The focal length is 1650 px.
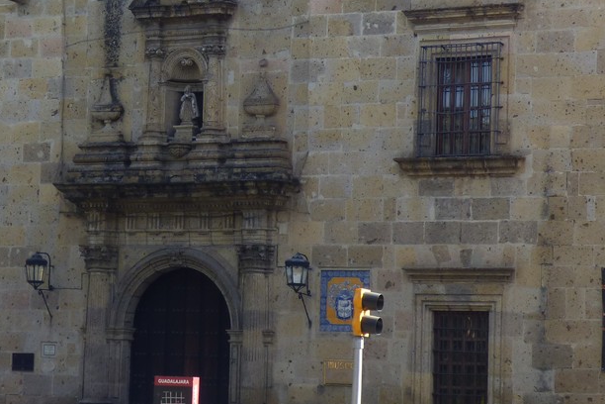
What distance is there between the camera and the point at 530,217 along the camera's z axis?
80.4 ft

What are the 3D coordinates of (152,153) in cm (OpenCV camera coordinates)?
(-243, -78, 2663)

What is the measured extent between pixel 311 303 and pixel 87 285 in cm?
398

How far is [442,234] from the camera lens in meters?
25.0

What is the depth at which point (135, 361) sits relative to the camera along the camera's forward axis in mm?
27048

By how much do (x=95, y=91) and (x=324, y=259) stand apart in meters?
5.01

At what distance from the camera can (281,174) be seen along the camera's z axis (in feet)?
84.2

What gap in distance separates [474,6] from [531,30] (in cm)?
94

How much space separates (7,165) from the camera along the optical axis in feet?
91.9

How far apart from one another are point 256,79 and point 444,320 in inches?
192

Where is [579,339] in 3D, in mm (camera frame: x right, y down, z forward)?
(3988, 1971, 24020)

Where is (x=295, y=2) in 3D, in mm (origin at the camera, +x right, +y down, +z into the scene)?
(-118, -3179, 26249)

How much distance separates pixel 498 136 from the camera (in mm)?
24785

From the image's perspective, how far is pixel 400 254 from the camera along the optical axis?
25.3m

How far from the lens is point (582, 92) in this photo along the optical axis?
2437 centimetres

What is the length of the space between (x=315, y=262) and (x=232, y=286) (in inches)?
56.1

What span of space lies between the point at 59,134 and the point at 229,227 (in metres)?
3.60

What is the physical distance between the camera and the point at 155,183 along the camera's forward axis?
2631 centimetres
